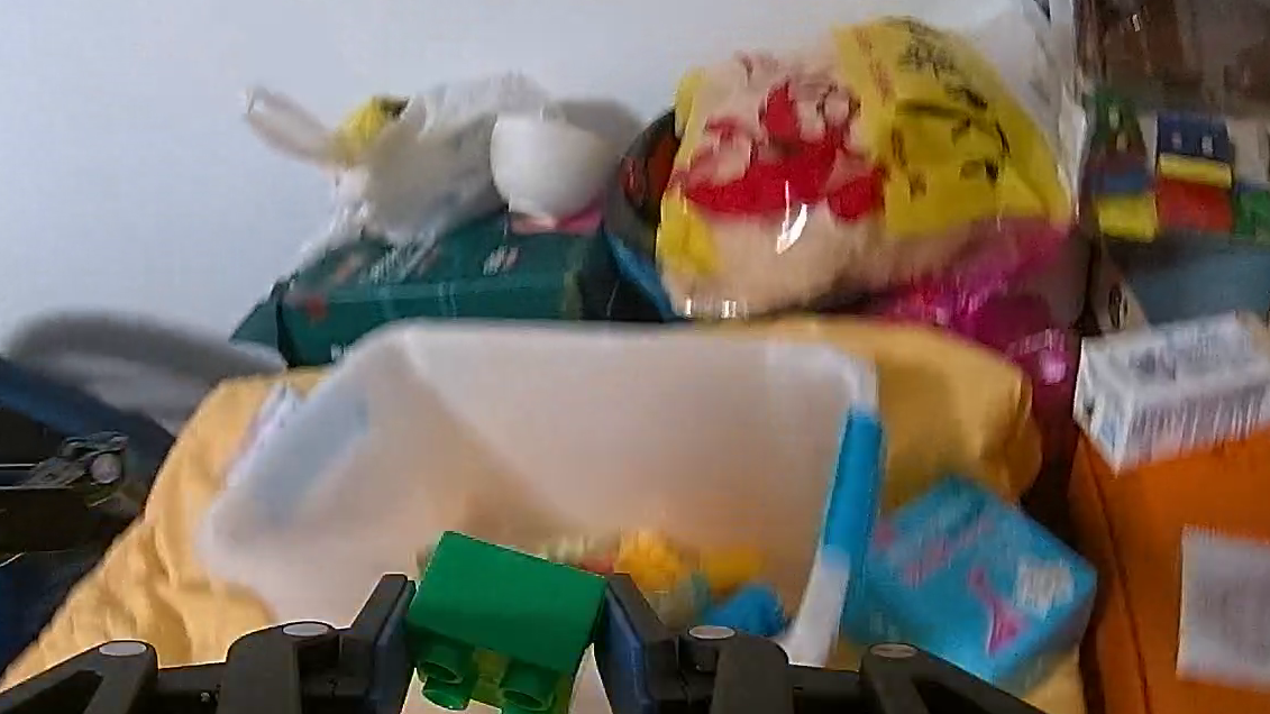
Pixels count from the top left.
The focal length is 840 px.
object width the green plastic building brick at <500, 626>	2.6 cm
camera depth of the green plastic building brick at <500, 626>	12.0 cm
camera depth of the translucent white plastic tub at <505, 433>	46.2 cm
